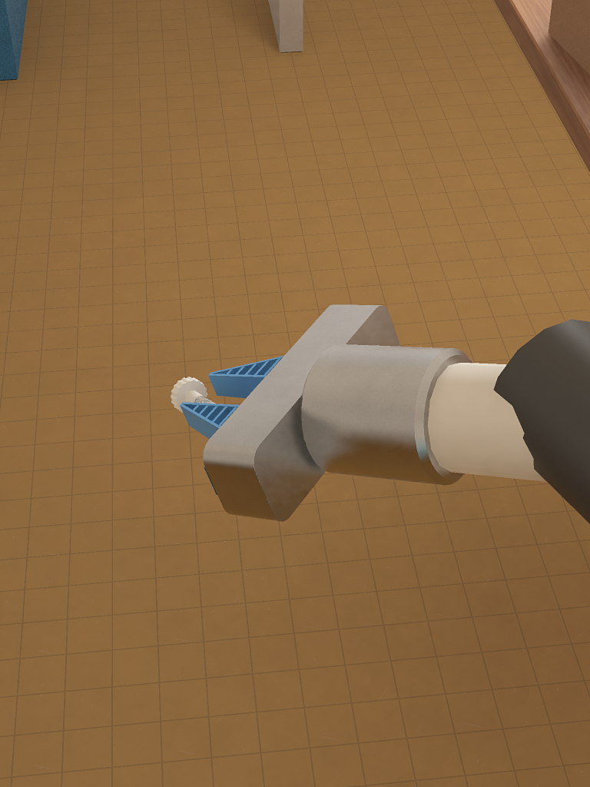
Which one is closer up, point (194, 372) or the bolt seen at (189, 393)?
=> bolt seen at (189, 393)
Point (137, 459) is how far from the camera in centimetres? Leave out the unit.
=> 180.9
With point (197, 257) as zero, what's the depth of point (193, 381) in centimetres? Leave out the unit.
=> -150.7
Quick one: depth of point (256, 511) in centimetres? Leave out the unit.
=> 60.5
